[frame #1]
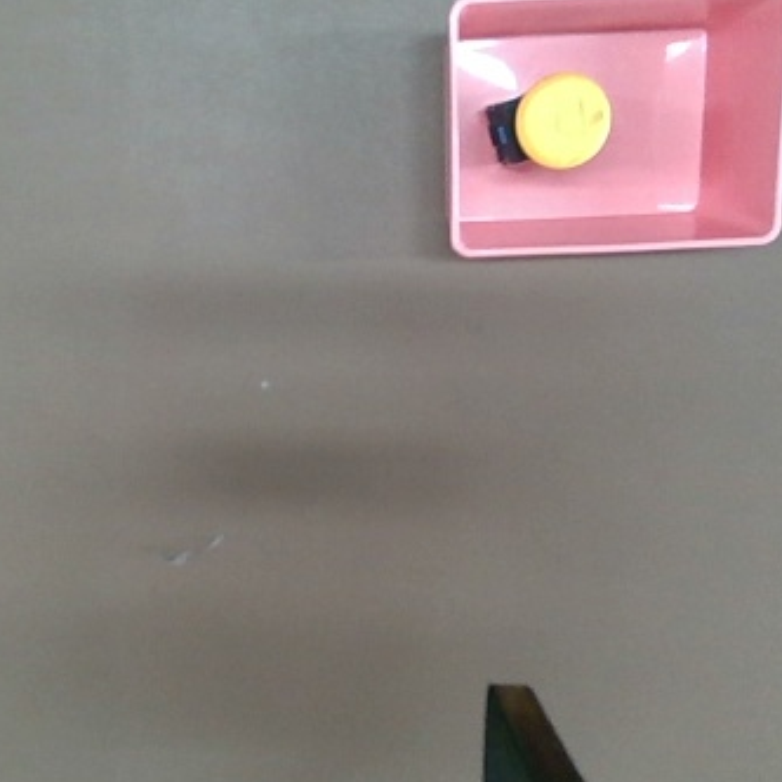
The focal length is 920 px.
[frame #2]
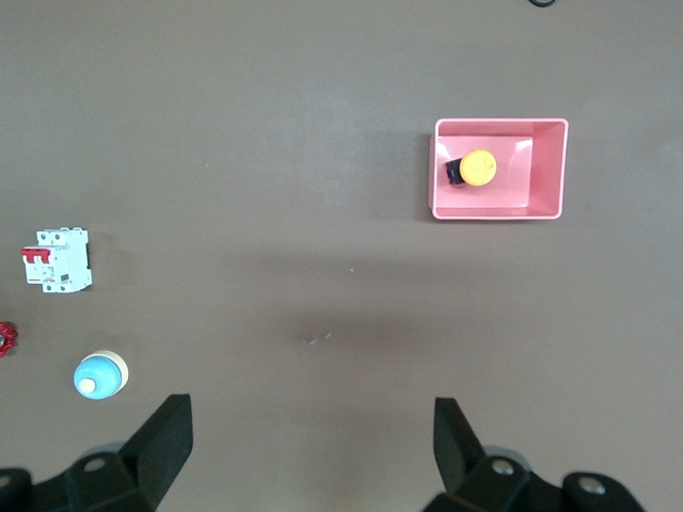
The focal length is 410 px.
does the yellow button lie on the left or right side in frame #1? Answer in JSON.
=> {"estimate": "right"}
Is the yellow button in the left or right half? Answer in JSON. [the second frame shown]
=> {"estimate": "right"}
